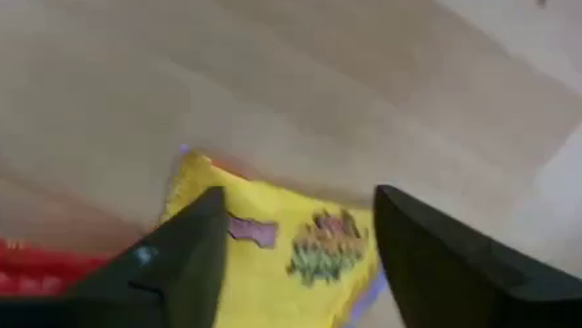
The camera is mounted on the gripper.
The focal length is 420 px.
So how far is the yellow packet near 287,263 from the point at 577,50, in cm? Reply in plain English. The yellow packet near 287,263 and the point at 577,50 sit about 9.8 centimeters from each other.
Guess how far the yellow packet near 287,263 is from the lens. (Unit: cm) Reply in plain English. Seen from the camera, the yellow packet near 287,263 lies at a depth of 12.2 centimeters.
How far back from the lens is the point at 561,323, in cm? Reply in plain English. The z-distance from the camera to the point at 561,323 is 5.3 centimeters.
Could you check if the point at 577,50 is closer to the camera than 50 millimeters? no
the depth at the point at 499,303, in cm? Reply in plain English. The z-distance from the camera to the point at 499,303 is 6.3 centimeters.
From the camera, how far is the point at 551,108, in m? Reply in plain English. In camera coordinates, the point at 551,108 has a depth of 0.122 meters.
